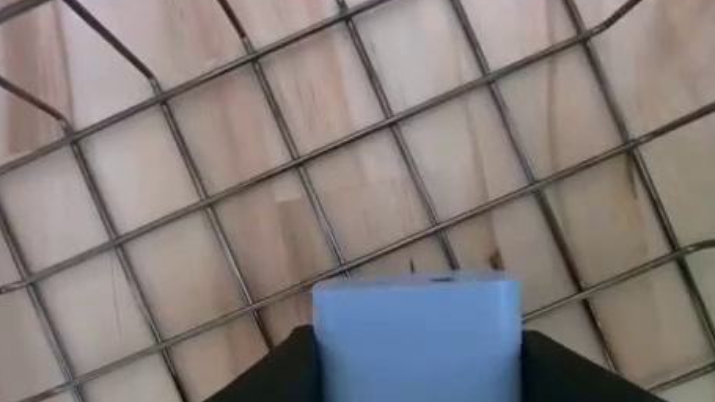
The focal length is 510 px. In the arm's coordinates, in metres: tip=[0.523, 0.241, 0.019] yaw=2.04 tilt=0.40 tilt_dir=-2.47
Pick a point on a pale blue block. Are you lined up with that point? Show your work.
Pale blue block: at (420, 379)
Spot straight below the gripper: (426, 356)
Offset right in the picture ~ -0.001 m
Offset up in the picture ~ -0.002 m
Picture right, in the arm's axes = (cos(yaw), sin(yaw)) = (cos(2.04), sin(2.04)) = (-0.452, 0.892)
Picture up, in the arm's axes = (-sin(yaw), cos(yaw)) = (-0.892, -0.452)
Move = offset right * picture right + offset up * picture up = -0.001 * (-0.452, 0.892) + (-0.002) * (-0.892, -0.452) = (0.002, 0.000) m
Goal = tip + move = (0.523, 0.241) + (0.002, 0.000) = (0.525, 0.241) m
Length of the move = sqrt(0.002**2 + 0.000**2) = 0.002 m
Lined up (within 0.02 m)? 0.002 < 0.02, so yes
